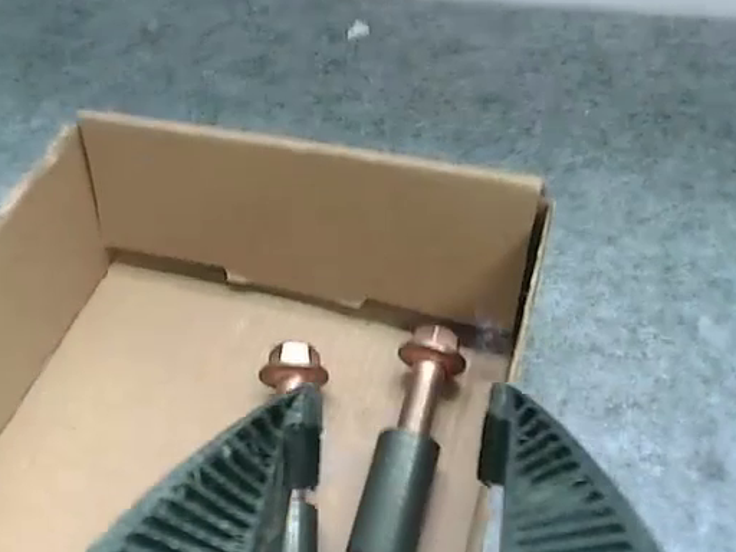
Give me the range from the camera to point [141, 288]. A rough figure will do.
0.23 m
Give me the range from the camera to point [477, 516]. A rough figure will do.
0.18 m
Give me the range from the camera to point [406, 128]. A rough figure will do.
0.27 m
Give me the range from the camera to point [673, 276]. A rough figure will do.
0.21 m
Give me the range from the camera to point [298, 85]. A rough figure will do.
0.29 m
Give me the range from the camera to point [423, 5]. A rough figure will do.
0.31 m
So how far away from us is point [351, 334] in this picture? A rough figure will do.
0.21 m
